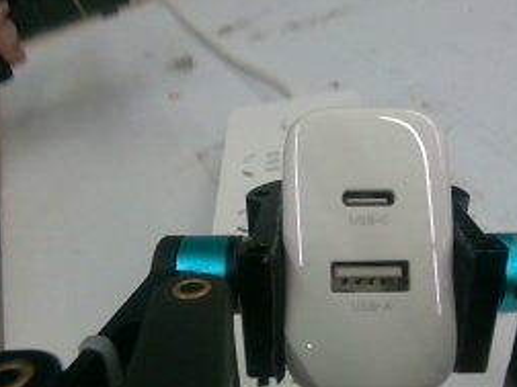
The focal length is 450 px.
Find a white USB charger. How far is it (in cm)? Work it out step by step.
Location: (368, 265)
Edge pixels: (286, 254), (452, 251)
Span in pixels = sqrt((452 - 286)^2 + (254 - 251)^2) = 166 px
Real span: about 3.4 cm
Depth = focal length * real span / span in pixels = 450 * 3.4 / 166 = 9.2 cm
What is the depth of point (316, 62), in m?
0.376
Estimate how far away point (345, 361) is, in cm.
8.8
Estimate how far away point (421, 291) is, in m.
0.089
